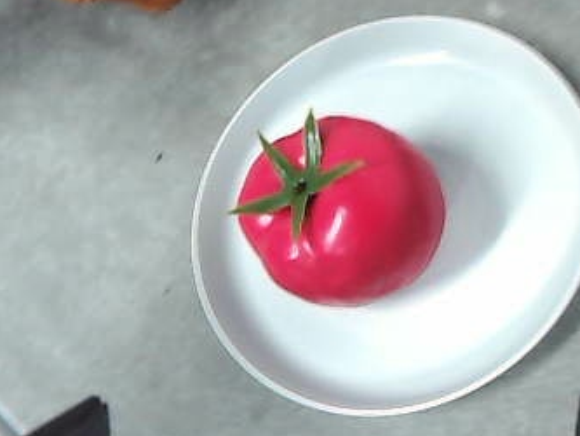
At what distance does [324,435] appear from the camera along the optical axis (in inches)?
13.19

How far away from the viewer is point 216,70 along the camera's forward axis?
436 mm

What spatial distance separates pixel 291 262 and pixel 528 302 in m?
0.098

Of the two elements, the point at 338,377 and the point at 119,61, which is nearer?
the point at 338,377

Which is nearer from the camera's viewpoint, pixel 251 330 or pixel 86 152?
pixel 251 330

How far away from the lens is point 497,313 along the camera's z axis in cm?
31.8

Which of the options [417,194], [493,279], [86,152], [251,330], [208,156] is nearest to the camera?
[417,194]

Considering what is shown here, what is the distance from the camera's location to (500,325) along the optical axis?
31.4cm

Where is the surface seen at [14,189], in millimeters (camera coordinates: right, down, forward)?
(-158, -16, 467)

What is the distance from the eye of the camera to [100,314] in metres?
0.409

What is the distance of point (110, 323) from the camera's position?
40.4 cm

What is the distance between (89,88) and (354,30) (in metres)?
0.175

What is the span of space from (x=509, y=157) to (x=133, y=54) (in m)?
0.237

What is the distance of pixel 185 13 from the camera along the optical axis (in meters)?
0.462

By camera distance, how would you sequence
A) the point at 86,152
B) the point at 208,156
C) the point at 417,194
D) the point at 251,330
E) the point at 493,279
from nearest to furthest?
the point at 417,194
the point at 493,279
the point at 251,330
the point at 208,156
the point at 86,152

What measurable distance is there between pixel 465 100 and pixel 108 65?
0.222m

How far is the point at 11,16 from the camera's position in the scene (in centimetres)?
52.6

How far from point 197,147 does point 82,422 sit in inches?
12.44

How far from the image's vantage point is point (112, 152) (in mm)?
446

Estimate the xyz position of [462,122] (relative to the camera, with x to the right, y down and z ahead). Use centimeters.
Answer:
(7.9, -4.4, 35.5)

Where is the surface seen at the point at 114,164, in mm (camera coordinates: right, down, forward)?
(-97, -29, 442)

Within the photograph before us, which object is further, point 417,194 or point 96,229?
point 96,229

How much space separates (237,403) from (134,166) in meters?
0.149
